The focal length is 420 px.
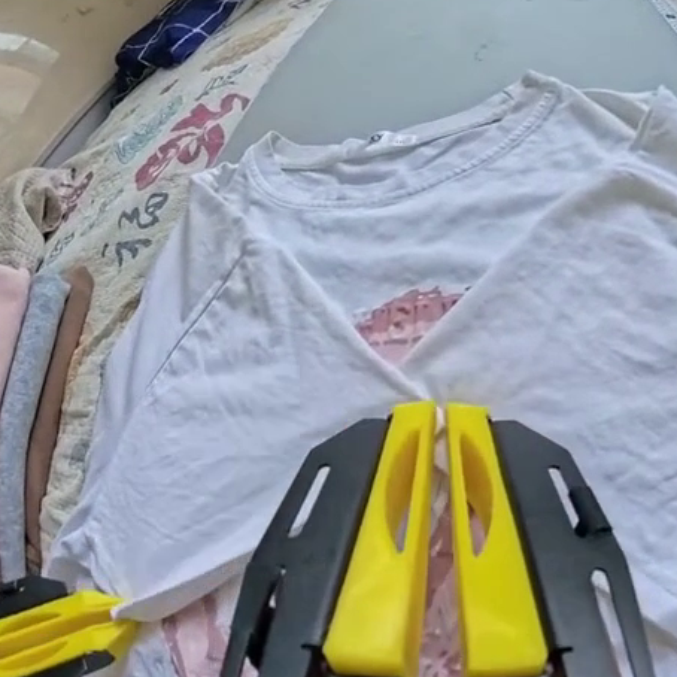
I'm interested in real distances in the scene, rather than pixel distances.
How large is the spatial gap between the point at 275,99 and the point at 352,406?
0.513m

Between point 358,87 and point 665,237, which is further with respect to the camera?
point 358,87

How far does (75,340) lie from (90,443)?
0.667 ft

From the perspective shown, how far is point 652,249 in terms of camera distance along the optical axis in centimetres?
22.3

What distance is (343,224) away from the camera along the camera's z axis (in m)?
0.357

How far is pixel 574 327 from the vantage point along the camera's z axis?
22.3 cm

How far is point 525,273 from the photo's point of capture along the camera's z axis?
0.256 meters

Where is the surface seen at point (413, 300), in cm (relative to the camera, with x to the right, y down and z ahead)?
(5.1, -2.7, 28.6)

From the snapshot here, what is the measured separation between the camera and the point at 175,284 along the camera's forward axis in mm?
440

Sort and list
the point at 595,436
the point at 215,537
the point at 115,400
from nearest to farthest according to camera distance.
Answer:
1. the point at 595,436
2. the point at 215,537
3. the point at 115,400

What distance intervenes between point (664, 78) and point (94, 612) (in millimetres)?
673

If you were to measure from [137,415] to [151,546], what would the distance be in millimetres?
125

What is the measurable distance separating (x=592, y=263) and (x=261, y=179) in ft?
1.155

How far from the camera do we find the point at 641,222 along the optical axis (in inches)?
9.28

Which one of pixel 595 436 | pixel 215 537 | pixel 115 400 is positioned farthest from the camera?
pixel 115 400

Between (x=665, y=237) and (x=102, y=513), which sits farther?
(x=102, y=513)

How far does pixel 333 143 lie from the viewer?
1.430 feet

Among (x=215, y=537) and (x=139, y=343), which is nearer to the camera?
(x=215, y=537)

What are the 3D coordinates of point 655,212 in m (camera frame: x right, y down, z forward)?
(0.211, -0.099, 0.235)

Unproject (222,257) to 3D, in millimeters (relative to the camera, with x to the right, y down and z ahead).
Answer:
(-115, -82, 418)

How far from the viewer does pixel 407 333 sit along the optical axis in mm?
275

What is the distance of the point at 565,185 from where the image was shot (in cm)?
27.9

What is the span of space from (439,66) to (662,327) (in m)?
0.405
